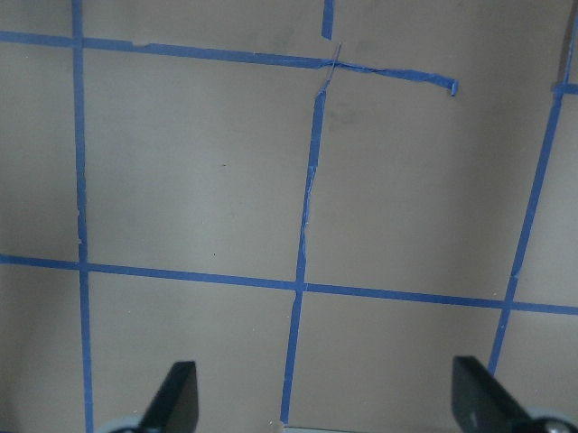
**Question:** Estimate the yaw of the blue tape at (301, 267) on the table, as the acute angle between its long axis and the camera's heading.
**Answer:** 0 deg

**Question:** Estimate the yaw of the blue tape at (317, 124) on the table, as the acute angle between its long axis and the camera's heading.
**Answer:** 1 deg

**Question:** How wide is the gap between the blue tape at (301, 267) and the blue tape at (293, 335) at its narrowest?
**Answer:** 1.0 cm

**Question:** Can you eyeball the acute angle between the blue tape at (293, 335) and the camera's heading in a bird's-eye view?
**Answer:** 2 deg

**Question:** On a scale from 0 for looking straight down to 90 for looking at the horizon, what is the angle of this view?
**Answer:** 15 deg

